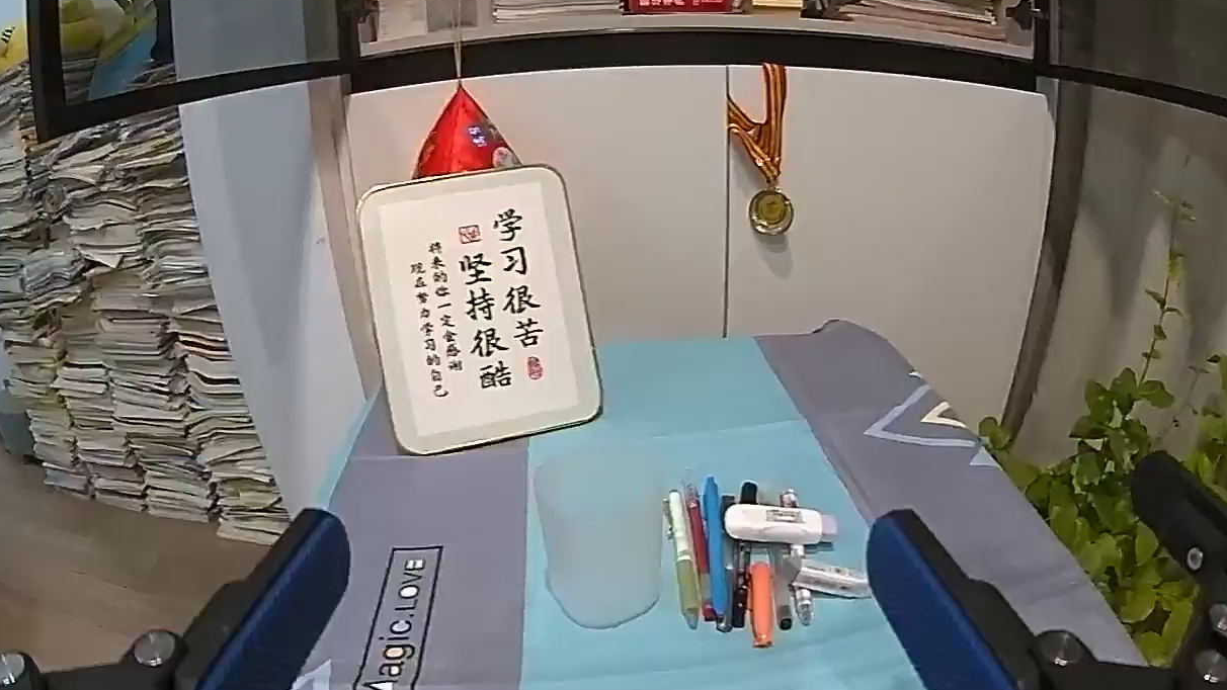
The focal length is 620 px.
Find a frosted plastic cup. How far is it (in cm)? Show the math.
Location: (587, 574)
Edges: (545, 545), (662, 527)
Size in the image = sqrt((662 - 545)^2 + (545 - 527)^2) = 118 px
Actual size ≈ 6.8 cm
Distance from the camera = focal length * actual size / size in the image = 620 * 6.8 / 118 = 35.7 cm
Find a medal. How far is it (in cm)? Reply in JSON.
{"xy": [761, 141], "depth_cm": 77.8}
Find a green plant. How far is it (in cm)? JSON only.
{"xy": [1081, 497], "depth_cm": 54.3}
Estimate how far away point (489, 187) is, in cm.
54.7
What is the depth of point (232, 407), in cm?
100.3
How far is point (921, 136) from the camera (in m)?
0.774
